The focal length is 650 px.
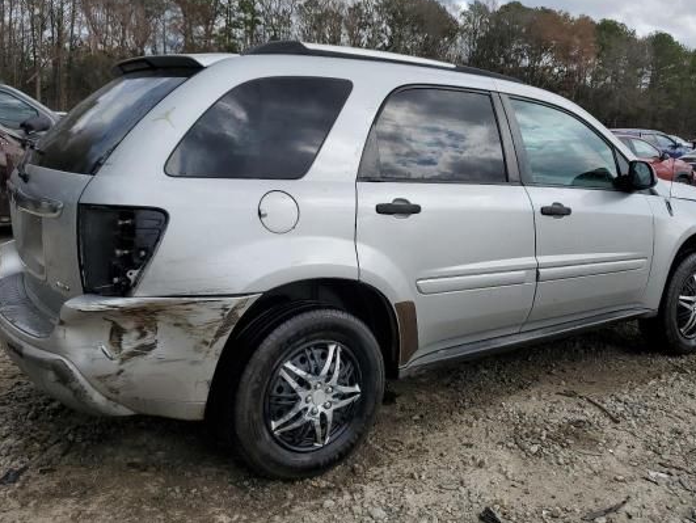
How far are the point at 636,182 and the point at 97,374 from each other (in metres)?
3.09

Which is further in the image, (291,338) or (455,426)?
(455,426)

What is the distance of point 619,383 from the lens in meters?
3.92

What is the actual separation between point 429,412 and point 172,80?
2056 mm

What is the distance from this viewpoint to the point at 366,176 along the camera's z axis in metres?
2.78

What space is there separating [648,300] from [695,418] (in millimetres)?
886

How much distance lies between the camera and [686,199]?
4292 mm

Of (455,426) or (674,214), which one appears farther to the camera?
(674,214)

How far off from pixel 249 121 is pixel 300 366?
99cm

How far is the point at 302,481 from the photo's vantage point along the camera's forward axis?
2.73 m

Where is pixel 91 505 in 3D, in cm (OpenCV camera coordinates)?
(-98, 93, 253)

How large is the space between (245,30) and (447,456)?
4988 centimetres

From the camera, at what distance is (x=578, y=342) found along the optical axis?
15.3ft

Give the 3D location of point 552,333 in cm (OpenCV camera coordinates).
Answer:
(114, 40, 361)

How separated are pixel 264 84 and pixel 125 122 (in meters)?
0.55

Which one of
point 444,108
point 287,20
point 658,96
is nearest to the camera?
point 444,108

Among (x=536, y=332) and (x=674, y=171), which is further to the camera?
(x=674, y=171)

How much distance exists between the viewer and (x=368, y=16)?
5211cm

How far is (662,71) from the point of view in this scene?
65.0m

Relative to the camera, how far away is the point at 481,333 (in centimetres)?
330

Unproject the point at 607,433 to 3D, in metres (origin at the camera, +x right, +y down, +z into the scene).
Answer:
(1.31, 0.87, 3.26)

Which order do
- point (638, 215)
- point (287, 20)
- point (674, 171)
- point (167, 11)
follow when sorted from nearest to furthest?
point (638, 215)
point (674, 171)
point (167, 11)
point (287, 20)

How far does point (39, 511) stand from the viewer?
8.14ft
